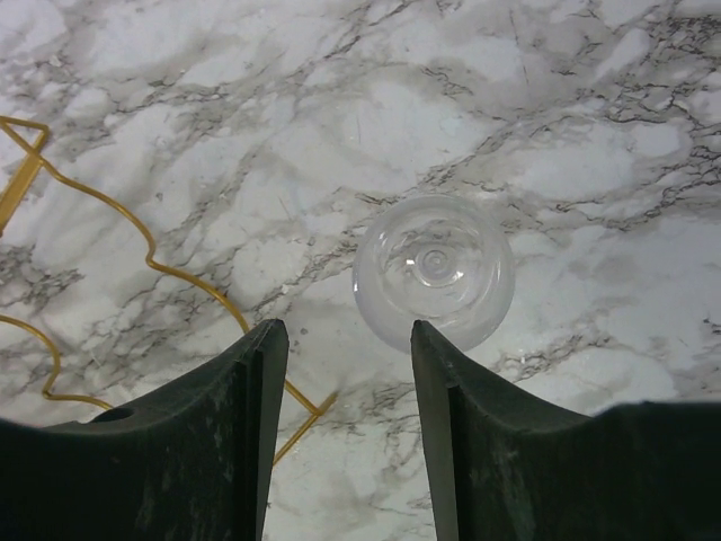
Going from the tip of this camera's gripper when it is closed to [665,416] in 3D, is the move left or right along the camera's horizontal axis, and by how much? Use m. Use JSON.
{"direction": "right", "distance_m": 0.028}

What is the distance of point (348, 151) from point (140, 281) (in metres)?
0.21

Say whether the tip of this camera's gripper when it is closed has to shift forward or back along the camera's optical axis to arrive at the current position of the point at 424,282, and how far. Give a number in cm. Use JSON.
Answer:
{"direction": "forward", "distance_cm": 18.7}

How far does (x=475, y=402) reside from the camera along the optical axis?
78mm

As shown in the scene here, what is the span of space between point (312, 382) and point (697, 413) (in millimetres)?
342

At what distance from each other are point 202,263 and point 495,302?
23.7 cm

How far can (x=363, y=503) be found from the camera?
0.36 metres

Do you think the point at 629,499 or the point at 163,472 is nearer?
the point at 629,499

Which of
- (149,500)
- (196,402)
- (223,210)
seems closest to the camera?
(149,500)

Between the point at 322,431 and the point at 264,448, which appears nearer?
the point at 264,448

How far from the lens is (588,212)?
1.023 ft

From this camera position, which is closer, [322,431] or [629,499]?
[629,499]

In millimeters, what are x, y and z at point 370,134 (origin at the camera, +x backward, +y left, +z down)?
(-334, -5, -105)

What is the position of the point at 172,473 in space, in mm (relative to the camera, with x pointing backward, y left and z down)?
(-63, 28, 29)

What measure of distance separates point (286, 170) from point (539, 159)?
0.621ft

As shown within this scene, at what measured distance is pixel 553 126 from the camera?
31.1 cm

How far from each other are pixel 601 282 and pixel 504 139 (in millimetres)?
124

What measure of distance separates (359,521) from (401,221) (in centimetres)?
24.8

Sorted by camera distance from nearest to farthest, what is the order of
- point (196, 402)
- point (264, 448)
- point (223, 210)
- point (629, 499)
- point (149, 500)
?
point (629, 499)
point (149, 500)
point (196, 402)
point (264, 448)
point (223, 210)

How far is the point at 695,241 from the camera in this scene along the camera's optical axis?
301mm

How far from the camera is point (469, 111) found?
32.0 cm

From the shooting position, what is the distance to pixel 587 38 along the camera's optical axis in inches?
11.90

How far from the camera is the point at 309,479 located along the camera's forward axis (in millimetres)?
367

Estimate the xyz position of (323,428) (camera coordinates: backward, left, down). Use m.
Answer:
(-0.361, 0.033, 0.127)

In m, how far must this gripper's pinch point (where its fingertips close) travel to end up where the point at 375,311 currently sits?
0.20

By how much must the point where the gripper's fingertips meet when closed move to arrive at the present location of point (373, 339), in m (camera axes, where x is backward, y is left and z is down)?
(-0.198, -0.013, 0.032)

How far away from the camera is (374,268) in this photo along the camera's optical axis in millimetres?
342
